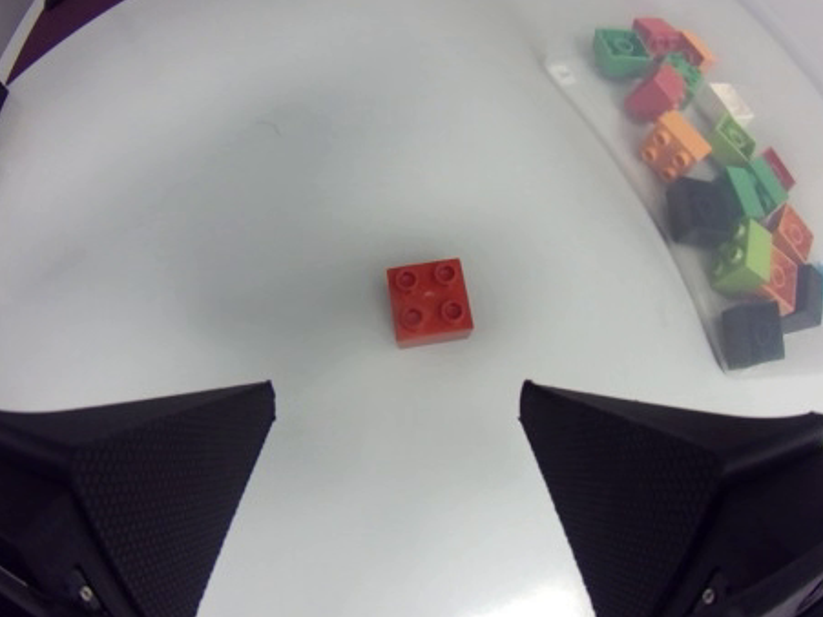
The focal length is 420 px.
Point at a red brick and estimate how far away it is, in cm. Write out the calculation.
Location: (433, 305)
Edges: (422, 263), (435, 343)
Size in pixels = √((435 - 422)² + (343 - 263)²) = 81 px
Real size ≈ 3.3 cm
Distance from the camera = focal length × real size / size in pixels = 420 × 3.3 / 81 = 17.1 cm
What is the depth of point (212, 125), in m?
0.233
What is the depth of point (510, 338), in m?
0.183
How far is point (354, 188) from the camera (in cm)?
21.1
